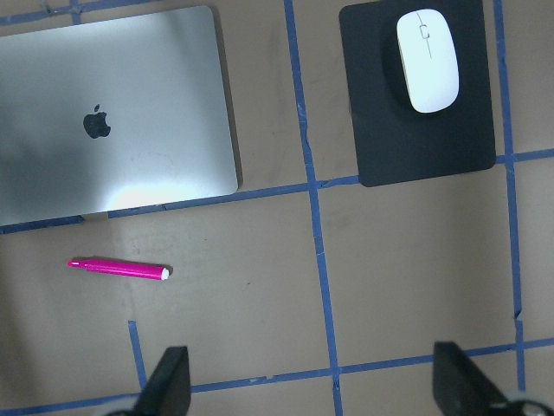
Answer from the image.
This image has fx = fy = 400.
To get the mouse straight ahead of the gripper, up or down in its camera view?
Up

The distance from the gripper fingertips to the pen is what?
16.2 inches

How far is it, along the gripper's heading, from the fingertips to the mouse?
12.1 inches

am i left of the mouse
Yes

